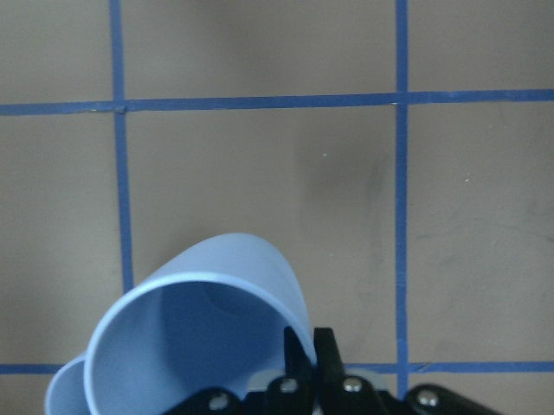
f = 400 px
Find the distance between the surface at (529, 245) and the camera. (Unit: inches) 13.8 inches
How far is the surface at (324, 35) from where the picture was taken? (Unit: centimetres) 34.0 centimetres
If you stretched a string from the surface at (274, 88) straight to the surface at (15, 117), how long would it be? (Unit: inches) 9.1 inches
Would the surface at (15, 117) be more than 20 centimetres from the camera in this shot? Yes
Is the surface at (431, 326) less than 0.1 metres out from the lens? No
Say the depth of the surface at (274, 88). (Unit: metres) 0.345 metres
